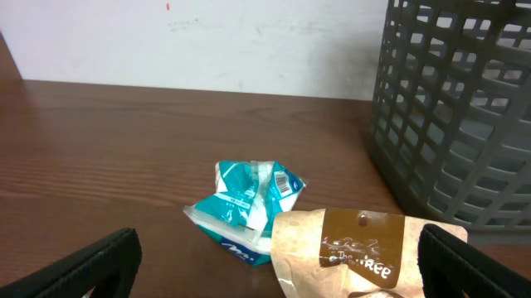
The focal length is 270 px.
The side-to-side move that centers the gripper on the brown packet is seven centimetres right.
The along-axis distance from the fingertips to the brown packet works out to ten centimetres.
